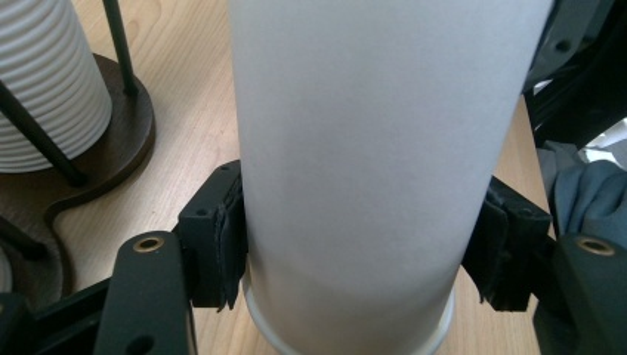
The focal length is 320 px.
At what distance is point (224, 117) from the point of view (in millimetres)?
220

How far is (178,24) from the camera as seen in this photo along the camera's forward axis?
0.830ft

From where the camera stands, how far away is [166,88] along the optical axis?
22.0 cm

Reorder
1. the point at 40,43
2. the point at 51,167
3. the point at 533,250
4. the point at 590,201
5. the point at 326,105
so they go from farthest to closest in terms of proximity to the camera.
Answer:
the point at 590,201 → the point at 51,167 → the point at 40,43 → the point at 533,250 → the point at 326,105

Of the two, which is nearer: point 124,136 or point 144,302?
point 144,302

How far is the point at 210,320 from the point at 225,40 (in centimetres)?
20.8

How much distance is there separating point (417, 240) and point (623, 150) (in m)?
1.573

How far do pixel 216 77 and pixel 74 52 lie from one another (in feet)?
0.340

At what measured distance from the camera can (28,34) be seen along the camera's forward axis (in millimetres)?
116

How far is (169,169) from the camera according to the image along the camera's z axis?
0.624 feet

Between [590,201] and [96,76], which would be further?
[590,201]

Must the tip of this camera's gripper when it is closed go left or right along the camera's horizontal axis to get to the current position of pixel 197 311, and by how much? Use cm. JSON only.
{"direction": "left", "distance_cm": 6.7}

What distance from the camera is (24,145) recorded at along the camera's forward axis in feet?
0.467

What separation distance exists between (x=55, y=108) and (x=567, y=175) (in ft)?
1.215

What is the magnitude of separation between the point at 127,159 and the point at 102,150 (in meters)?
0.014

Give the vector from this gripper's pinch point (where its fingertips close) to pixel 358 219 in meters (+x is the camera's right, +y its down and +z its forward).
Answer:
(-0.003, 0.000, -0.062)

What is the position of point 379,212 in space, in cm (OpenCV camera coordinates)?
(1.0, 0.5, 4.9)

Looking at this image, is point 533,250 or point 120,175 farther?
point 120,175

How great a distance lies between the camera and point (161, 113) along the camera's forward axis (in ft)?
0.684

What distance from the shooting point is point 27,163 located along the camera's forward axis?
0.151 m

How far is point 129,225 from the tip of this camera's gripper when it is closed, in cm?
12.2

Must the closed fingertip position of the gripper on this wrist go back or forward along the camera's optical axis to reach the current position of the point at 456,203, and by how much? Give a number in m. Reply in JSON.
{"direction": "back", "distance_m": 0.061}

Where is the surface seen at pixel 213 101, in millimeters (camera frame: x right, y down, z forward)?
(-69, -53, 224)

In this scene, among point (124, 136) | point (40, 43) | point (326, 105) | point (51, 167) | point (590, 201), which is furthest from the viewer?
point (590, 201)

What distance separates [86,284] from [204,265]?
0.126 m

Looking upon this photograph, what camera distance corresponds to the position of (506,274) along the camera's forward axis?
67 millimetres

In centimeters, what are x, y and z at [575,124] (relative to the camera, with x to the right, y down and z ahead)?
(31.3, -6.2, 37.6)
